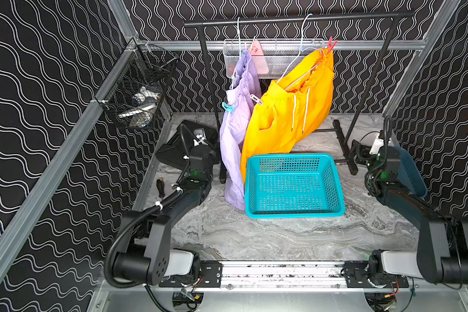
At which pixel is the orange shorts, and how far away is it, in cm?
(291, 109), 80.6 cm
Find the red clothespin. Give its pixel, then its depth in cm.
(331, 46), 79.3 cm
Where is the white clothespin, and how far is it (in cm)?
(253, 97), 63.4 cm
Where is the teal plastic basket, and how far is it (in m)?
(278, 185), 0.972 m
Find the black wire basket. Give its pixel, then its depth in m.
(132, 100), 0.860 m
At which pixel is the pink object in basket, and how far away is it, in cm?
(259, 60), 87.9 cm
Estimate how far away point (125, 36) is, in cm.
90.2
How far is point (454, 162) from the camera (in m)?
0.806
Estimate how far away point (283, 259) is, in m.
0.796
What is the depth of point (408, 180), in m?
0.979
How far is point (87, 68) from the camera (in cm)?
70.1
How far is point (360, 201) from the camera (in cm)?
92.7
